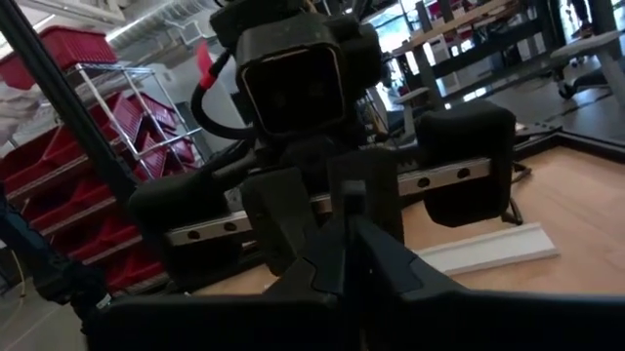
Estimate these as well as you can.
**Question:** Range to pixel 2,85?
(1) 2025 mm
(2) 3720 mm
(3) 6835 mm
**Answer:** 1

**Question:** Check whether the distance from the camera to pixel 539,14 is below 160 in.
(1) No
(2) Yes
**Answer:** 2

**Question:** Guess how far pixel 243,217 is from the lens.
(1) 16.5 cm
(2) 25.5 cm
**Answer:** 1

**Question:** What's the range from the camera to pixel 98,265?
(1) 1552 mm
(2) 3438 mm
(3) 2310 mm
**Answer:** 3

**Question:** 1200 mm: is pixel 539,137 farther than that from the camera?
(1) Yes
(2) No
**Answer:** 2

